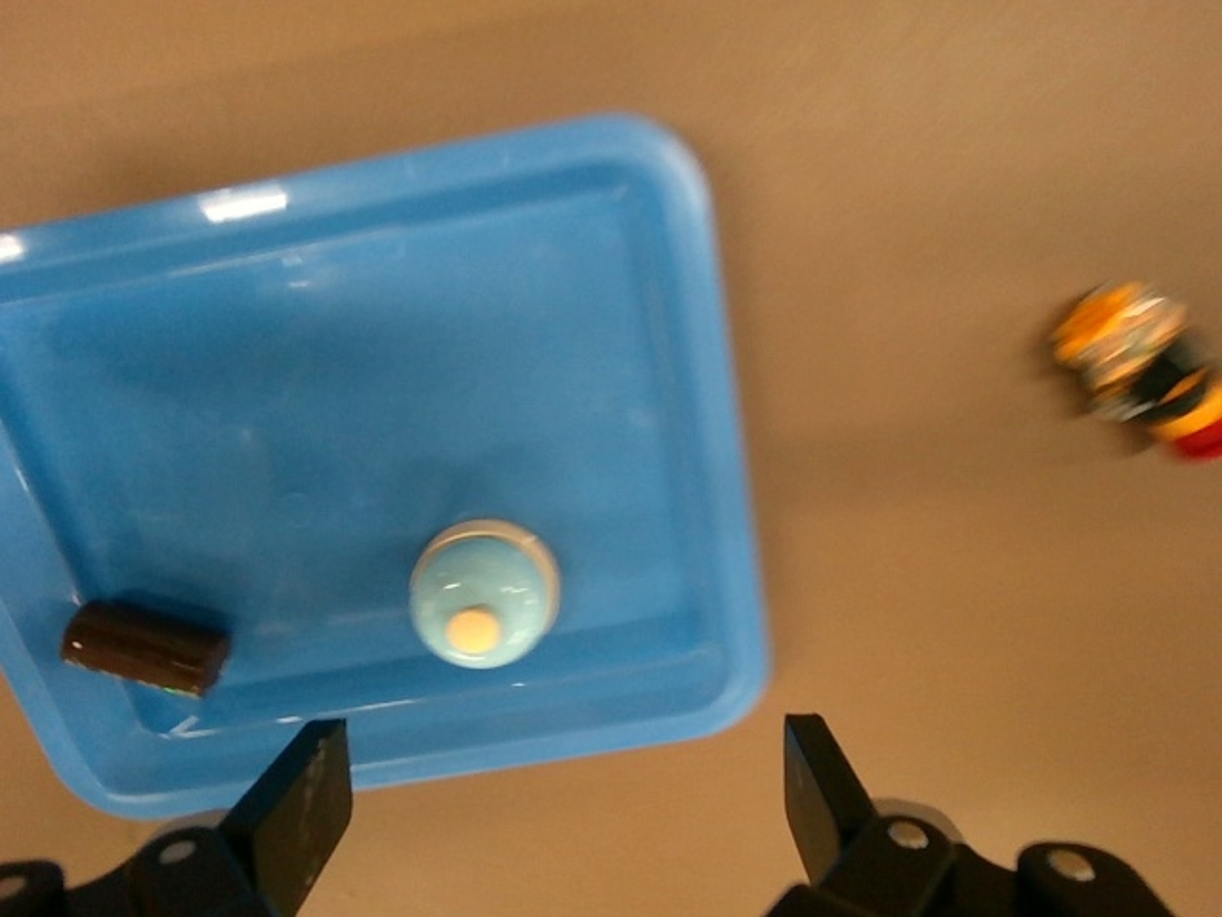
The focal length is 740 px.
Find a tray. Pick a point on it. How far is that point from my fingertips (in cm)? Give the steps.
Where the fingertips would meet: pixel (566, 730), depth ≈ 16.4 cm
Tray: pixel (277, 381), depth ≈ 31.1 cm
Forward = object depth − fingertip depth = 31.1 − 16.4 = 14.7 cm
Right of the fingertips ≈ -13.2 cm
Down from the fingertips ≈ -9.4 cm
Total distance = √(forward² + right² + down²) = √(14.7² + (-13.2)² + (-9.4)²) = 21.9 cm
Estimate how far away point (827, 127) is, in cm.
28.5
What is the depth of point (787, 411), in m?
0.321
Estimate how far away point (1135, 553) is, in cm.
34.5
